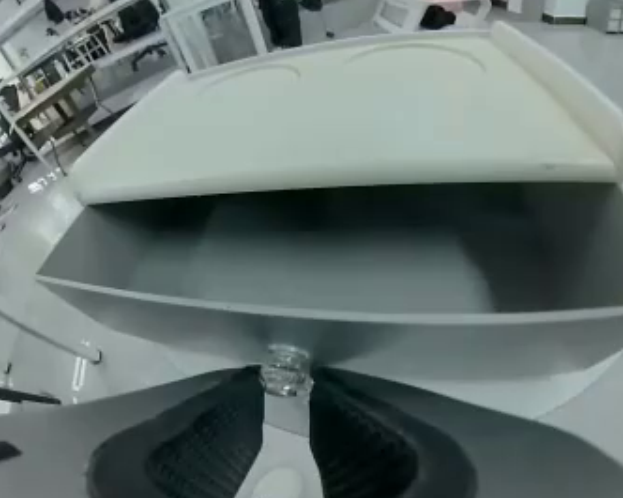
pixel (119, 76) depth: 265cm.
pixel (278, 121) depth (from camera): 11cm.
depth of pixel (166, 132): 13cm.
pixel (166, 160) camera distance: 11cm.
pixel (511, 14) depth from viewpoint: 233cm.
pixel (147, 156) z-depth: 12cm.
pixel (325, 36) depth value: 261cm.
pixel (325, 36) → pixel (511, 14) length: 227cm.
